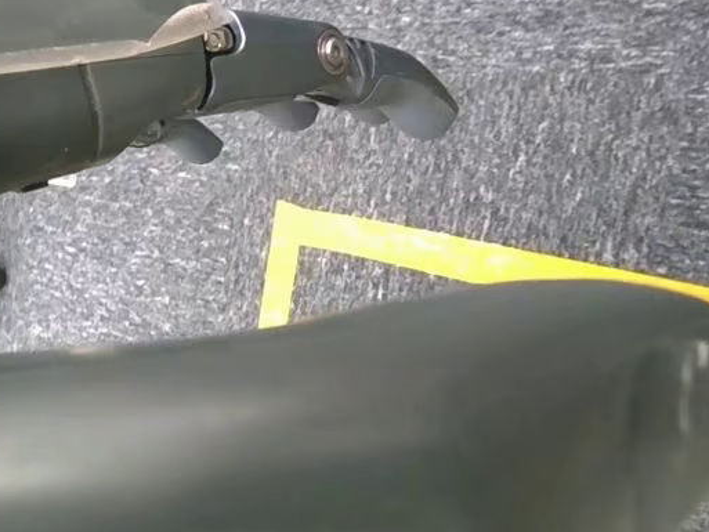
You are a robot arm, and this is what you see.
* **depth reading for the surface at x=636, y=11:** 57.3 cm
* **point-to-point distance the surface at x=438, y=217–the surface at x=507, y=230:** 7.3 cm
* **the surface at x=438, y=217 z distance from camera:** 65.2 cm
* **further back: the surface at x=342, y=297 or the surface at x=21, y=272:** the surface at x=21, y=272
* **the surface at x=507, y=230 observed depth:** 62.0 cm
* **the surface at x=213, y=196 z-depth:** 79.2 cm
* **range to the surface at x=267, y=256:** 75.4 cm
